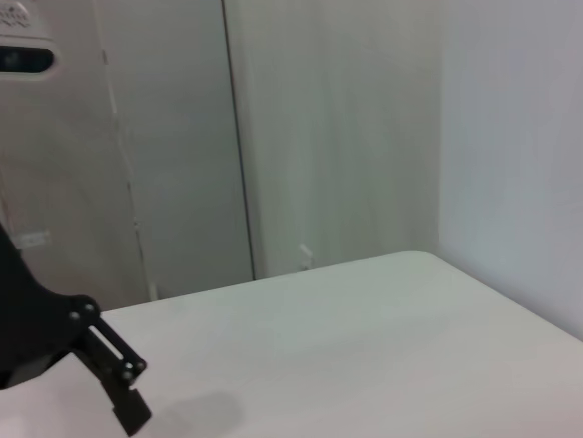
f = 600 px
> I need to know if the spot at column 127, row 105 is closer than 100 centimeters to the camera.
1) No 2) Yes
1) No
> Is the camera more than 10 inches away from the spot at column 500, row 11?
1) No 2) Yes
2) Yes
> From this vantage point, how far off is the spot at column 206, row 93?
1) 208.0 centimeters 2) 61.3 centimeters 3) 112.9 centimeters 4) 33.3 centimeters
1) 208.0 centimeters
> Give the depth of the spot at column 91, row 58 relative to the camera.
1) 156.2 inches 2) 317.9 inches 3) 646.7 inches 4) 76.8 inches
4) 76.8 inches
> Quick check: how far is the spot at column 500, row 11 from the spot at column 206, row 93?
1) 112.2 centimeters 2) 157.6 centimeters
2) 157.6 centimeters
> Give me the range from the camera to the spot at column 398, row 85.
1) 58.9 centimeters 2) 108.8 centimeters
2) 108.8 centimeters
